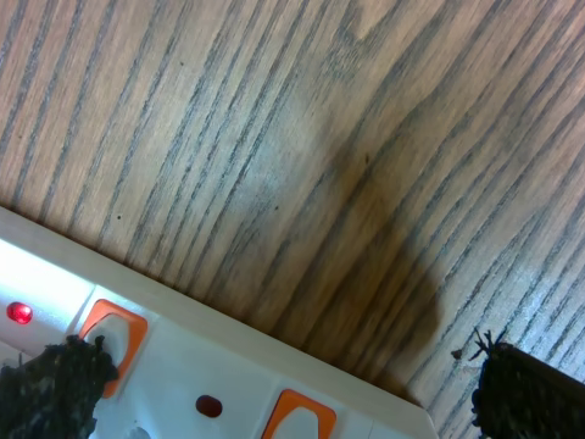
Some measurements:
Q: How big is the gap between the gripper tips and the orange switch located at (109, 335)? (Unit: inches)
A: Estimated at 1.9 inches.
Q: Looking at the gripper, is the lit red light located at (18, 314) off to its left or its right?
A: Looks like left.
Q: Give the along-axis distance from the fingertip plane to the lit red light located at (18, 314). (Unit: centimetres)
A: Still 0.9 centimetres.
